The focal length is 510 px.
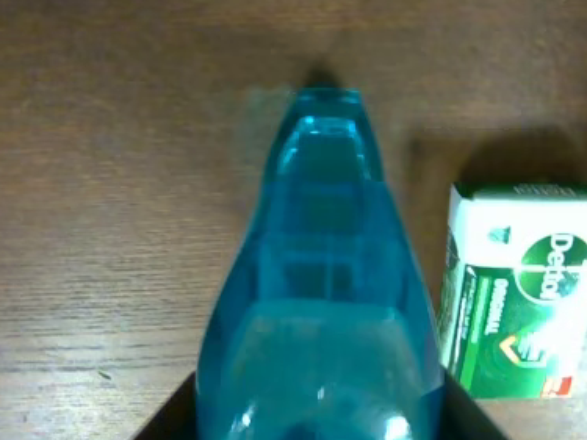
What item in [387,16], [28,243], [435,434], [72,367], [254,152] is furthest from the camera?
[72,367]

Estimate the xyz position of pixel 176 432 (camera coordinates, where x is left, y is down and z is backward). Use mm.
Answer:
(16, 29, -69)

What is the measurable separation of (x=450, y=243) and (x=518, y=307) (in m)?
0.034

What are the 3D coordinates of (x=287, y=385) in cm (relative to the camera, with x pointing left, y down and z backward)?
(0.1, 2.2, -6.8)

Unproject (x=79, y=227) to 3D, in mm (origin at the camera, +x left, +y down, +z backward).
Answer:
(86, 3, -210)

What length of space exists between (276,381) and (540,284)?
14.2 centimetres

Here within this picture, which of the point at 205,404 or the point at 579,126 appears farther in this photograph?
the point at 579,126

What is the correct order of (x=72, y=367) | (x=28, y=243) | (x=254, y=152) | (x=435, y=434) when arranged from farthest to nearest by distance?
(x=72, y=367), (x=28, y=243), (x=254, y=152), (x=435, y=434)

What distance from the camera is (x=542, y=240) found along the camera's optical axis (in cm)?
17.0

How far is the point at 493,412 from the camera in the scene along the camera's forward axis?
23.6 cm

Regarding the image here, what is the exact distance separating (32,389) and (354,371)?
227 millimetres

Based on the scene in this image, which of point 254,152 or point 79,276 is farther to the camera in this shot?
point 79,276

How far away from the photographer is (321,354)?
0.069 m

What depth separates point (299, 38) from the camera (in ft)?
0.577

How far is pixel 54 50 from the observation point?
183 millimetres

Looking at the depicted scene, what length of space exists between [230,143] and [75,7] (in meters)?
0.069

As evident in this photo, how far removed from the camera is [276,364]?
69mm

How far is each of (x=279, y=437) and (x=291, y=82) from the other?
0.459 ft

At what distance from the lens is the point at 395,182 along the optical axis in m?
0.193

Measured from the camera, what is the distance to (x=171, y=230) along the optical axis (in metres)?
0.208

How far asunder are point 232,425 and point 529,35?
0.164m

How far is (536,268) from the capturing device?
0.572 ft

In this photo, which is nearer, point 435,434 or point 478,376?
point 435,434
